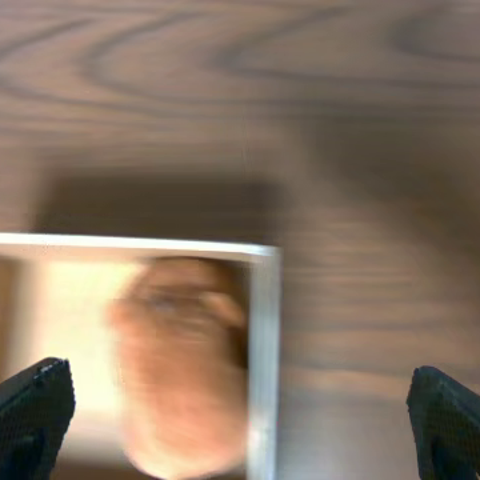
Determine whether the gripper is lined up with the brown plush toy to a tolerance of 0.04 meters. nope
What advance is still needed to bring the fingertips level with the brown plush toy? ~0.108 meters
